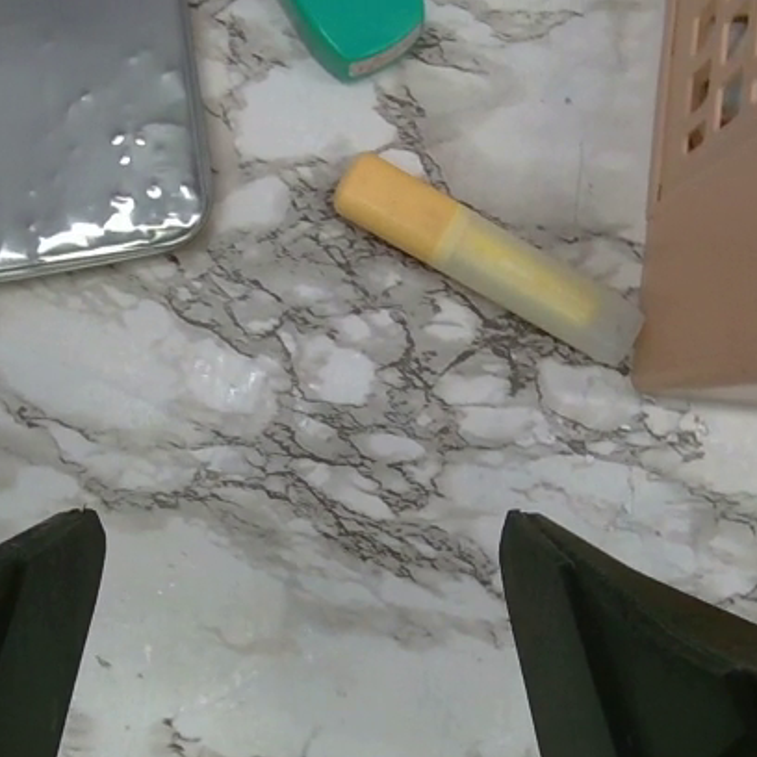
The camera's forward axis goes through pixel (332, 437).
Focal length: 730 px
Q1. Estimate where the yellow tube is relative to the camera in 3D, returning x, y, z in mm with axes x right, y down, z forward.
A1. 17, -83, 251

